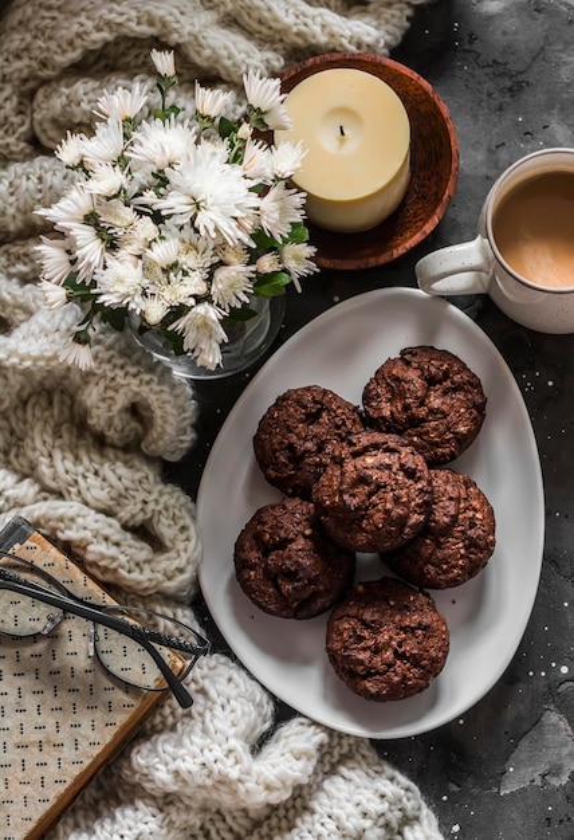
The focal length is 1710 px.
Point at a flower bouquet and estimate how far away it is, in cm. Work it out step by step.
Location: (176, 216)
Endpoints: (71, 361), (275, 79)
Size in the image = √((275 − 71)² + (361 − 79)²) = 348 px
True size ≈ 17.2 cm
Depth = focal length × true size / size in the image = 1710 × 17.2 / 348 = 84.5 cm
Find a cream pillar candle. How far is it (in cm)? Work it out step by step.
Location: (349, 148)
Endpoints: (337, 67), (362, 230)
Size in the image = √((362 − 337)² + (230 − 67)²) = 165 px
True size ≈ 9.5 cm
Depth = focal length × true size / size in the image = 1710 × 9.5 / 165 = 98.5 cm
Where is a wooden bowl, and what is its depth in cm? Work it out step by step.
Location: (423, 165)
Endpoints: (393, 61), (393, 259)
Size in the image = 259 − 61 = 198 px
True size ≈ 11.9 cm
Depth = focal length × true size / size in the image = 1710 × 11.9 / 198 = 102.8 cm
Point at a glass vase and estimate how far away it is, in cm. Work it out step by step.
Location: (231, 350)
Endpoints: (154, 357), (279, 326)
Size in the image = √((279 − 154)² + (357 − 326)²) = 129 px
True size ≈ 7.7 cm
Depth = focal length × true size / size in the image = 1710 × 7.7 / 129 = 102.1 cm
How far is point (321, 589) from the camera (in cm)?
98.7
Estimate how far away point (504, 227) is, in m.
0.988
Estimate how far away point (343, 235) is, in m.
1.030
